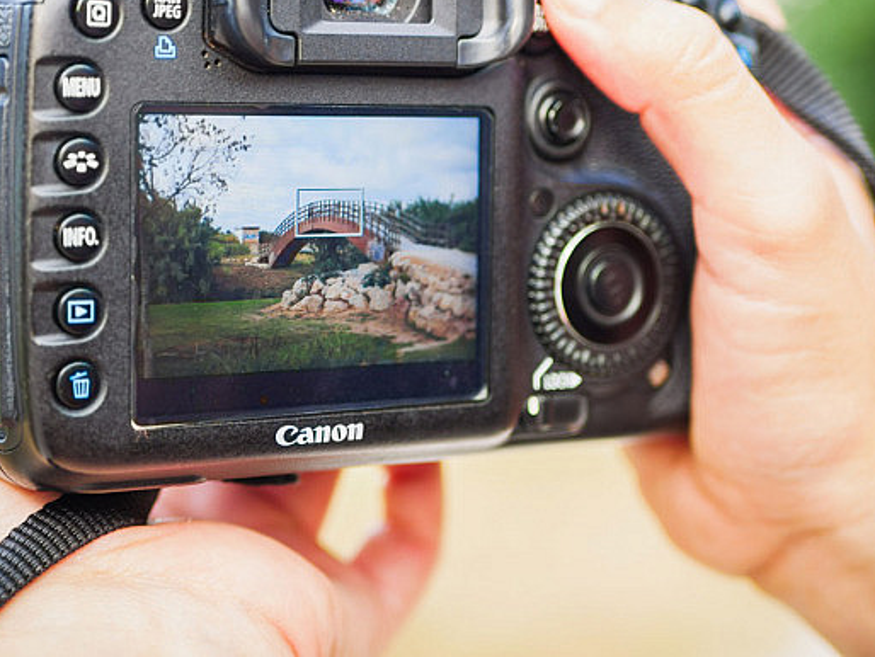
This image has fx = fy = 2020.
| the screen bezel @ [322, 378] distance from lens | 37 cm |
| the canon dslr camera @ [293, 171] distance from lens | 36 cm |
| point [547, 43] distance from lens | 39 cm |
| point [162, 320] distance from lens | 35 cm |
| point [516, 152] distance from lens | 38 cm |
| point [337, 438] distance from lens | 37 cm |
